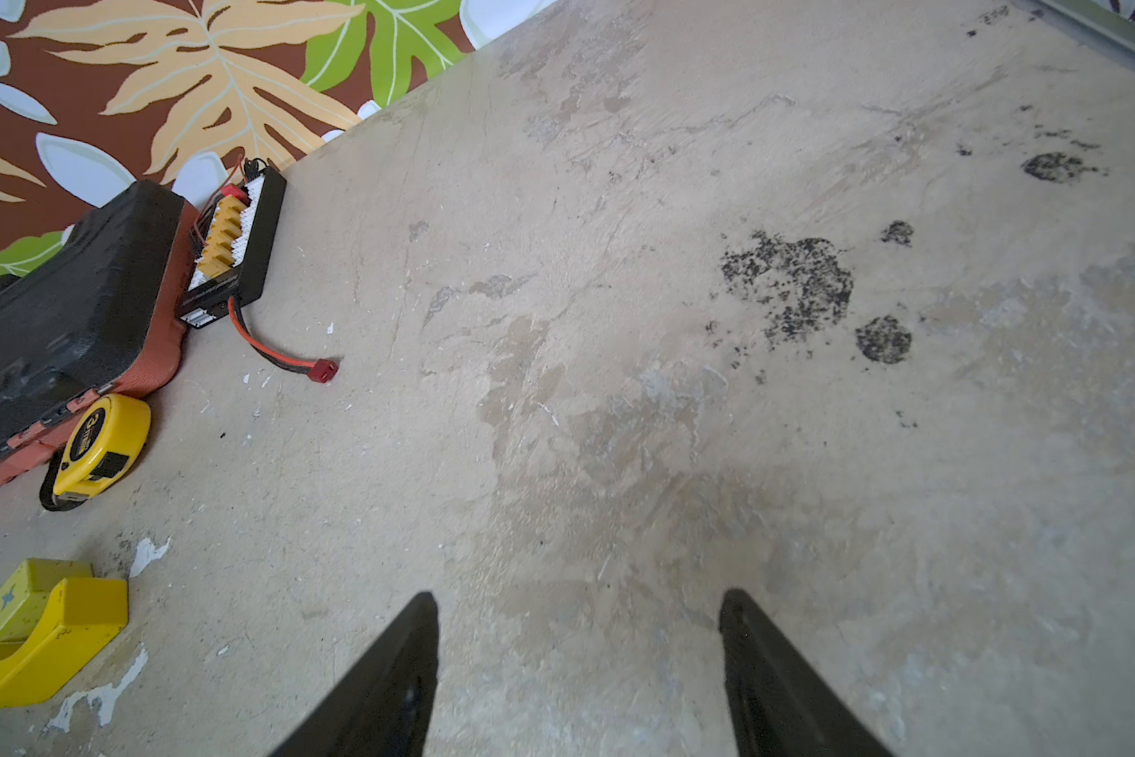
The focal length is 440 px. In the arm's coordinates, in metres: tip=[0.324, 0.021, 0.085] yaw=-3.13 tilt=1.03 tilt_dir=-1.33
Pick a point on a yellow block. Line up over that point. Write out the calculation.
Yellow block: at (60, 635)
Spot straight below the gripper: (647, 624)
Error right in the picture: about -0.295 m
Error up in the picture: about 0.000 m
Picture right, in the arm's axes = (cos(yaw), sin(yaw)) = (cos(-3.13), sin(-3.13)) = (-1.000, -0.012)
Picture up, in the arm's axes = (-sin(yaw), cos(yaw)) = (0.012, -1.000)
Move = error right * picture right + error up * picture up = -0.295 * (-1.000, -0.012) + 0.000 * (0.012, -1.000) = (0.295, 0.004) m
Target = tip + move = (0.324, 0.021) + (0.295, 0.004) = (0.619, 0.025) m
Length of the move = sqrt(0.295^2 + 0.004^2) = 0.295 m
Lined up before the move (within 0.02 m)? 0.295 >= 0.02, so no
